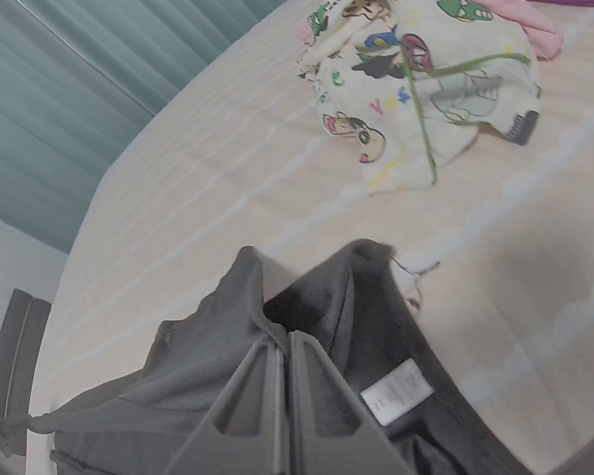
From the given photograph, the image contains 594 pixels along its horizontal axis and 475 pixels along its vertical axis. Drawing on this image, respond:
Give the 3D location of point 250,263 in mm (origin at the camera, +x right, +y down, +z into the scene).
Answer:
(-38, 22, 212)

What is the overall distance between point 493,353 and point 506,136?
132 millimetres

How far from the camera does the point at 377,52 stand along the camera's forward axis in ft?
0.664

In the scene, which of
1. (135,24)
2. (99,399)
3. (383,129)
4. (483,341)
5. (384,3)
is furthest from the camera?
(135,24)

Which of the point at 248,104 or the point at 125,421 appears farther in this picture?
the point at 248,104

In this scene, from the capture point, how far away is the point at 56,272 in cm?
164.7

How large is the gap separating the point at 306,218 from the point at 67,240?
251.4 centimetres

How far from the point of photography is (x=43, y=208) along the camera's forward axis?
56.43 inches

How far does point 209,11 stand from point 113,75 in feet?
2.055

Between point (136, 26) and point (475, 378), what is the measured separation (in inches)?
62.68

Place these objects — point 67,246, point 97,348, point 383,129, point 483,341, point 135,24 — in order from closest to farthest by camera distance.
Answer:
point 483,341
point 383,129
point 97,348
point 135,24
point 67,246

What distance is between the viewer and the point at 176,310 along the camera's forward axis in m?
0.252

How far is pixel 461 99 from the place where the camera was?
0.462 feet

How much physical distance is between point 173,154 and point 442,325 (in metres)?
0.547

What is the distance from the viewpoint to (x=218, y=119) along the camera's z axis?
1.434 feet

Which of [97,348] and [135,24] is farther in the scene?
[135,24]

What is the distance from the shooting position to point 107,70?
0.970m

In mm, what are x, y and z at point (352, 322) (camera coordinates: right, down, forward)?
(31, 48, 141)

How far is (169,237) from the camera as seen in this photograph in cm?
33.1

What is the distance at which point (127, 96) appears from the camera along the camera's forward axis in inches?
44.48

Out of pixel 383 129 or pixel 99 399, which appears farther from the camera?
pixel 99 399

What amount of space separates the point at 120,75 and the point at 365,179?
152.3 cm

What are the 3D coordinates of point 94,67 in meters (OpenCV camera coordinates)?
(-1.076, -0.875, 0.931)
